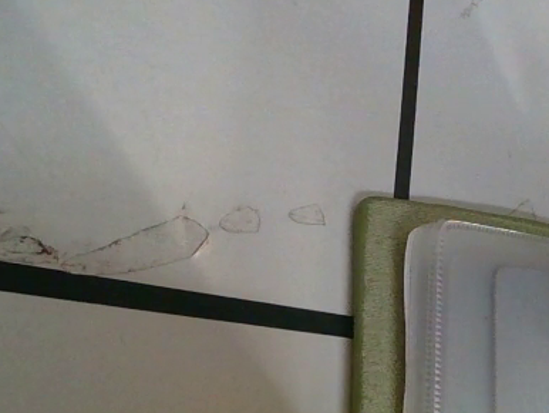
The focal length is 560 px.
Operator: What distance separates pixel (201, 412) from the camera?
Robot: Roughly 85 mm
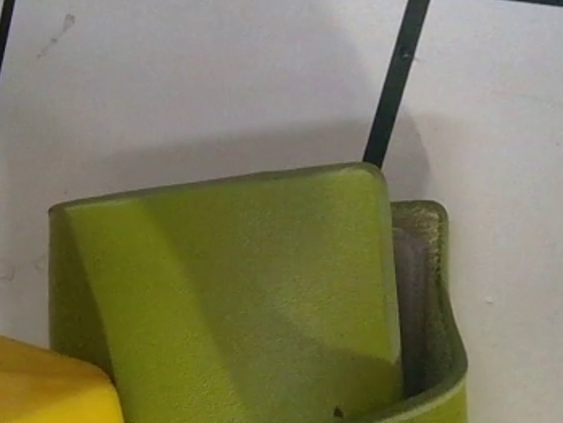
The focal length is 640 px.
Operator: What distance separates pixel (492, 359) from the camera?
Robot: Roughly 106 mm
